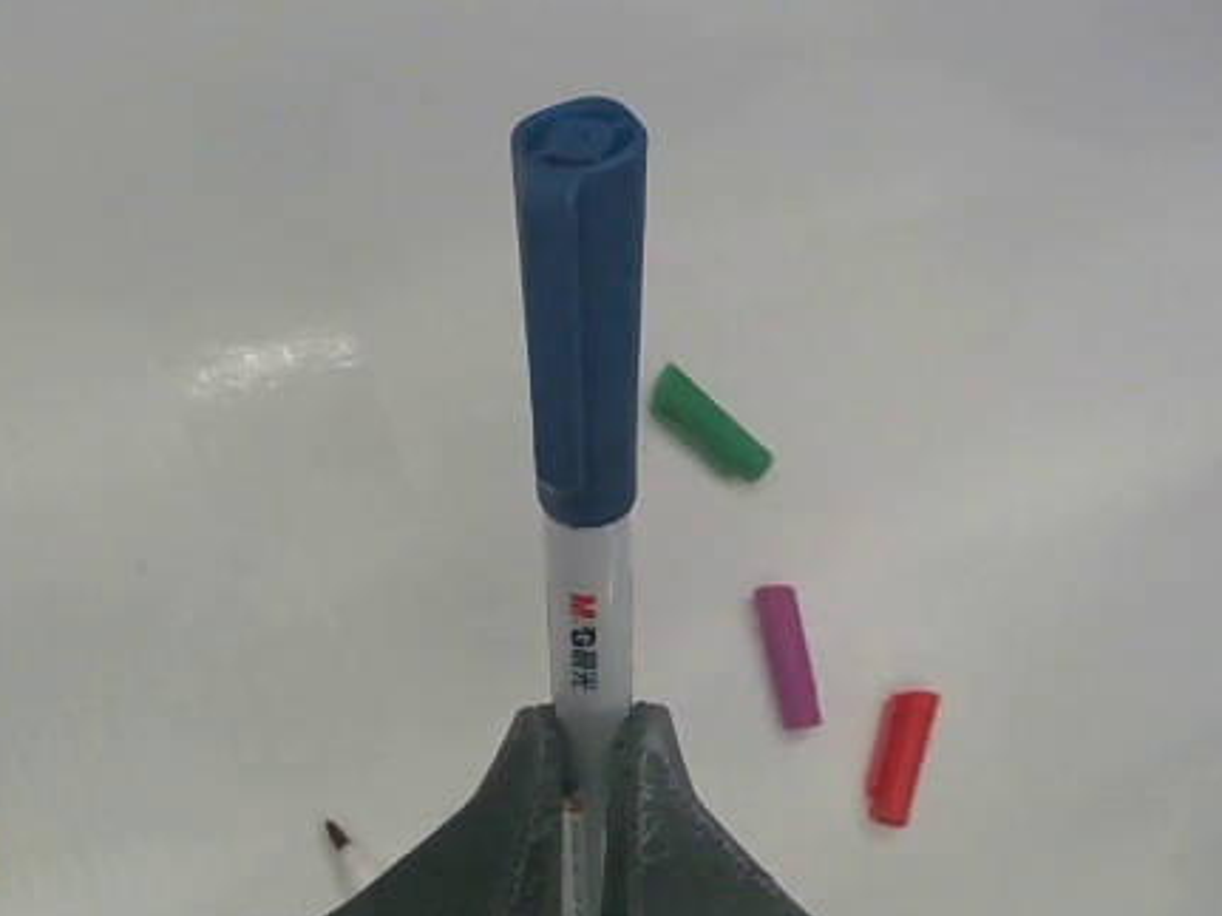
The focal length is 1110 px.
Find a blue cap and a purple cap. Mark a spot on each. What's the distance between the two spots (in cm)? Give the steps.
Blue cap: at (579, 151), depth ≈ 9.5 cm
Purple cap: at (775, 605), depth ≈ 31.6 cm
Offset in the image plane ≈ 6.5 cm
Depth offset = 31.6 - 9.5 = 22.1 cm
Distance = √(offset in the image plane² + depth offset²) = √(6.5² + 22.1²) = 23.0 cm
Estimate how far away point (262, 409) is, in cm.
26.8
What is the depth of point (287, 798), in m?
0.253
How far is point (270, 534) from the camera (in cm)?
26.3
